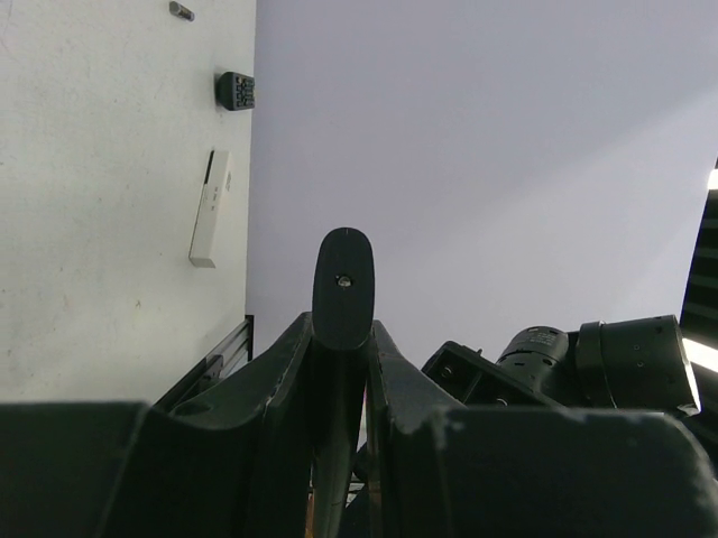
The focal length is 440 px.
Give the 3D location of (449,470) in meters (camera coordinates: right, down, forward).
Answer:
(0.007, 0.014, 0.031)

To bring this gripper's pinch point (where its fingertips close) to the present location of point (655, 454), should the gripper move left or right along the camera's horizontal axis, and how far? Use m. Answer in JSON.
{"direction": "right", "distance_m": 0.027}

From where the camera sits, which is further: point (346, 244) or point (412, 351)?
point (412, 351)

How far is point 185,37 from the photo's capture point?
17.68 inches

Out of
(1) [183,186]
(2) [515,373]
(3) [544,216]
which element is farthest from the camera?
(3) [544,216]

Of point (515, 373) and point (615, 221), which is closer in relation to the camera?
point (515, 373)

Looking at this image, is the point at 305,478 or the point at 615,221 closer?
the point at 305,478

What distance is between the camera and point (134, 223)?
0.367m

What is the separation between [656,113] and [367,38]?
0.559 m

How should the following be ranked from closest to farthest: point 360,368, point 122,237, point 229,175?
point 360,368 < point 122,237 < point 229,175

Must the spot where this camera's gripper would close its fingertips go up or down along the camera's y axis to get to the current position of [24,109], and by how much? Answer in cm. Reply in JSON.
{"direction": "up", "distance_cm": 10.6}

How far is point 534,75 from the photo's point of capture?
804 millimetres

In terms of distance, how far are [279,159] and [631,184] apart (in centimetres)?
66.8

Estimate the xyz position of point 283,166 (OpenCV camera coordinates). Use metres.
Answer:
(-0.135, -0.198, 0.811)

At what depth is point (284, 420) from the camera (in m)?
0.075

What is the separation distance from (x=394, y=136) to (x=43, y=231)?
0.652 meters

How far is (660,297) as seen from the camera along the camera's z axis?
0.872 metres

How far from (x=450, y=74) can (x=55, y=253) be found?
2.396 ft

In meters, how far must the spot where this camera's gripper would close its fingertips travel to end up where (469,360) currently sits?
0.095

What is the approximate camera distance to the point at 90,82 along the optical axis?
0.293 m

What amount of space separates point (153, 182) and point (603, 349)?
0.380 meters

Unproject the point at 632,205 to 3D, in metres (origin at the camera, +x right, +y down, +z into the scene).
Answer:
(0.532, -0.132, 0.843)

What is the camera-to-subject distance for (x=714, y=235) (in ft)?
7.201

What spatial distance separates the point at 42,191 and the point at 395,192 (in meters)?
0.635

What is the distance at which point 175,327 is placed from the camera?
473mm

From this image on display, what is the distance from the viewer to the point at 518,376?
0.254m

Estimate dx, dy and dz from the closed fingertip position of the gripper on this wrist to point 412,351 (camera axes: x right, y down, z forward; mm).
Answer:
(114, 135, 718)
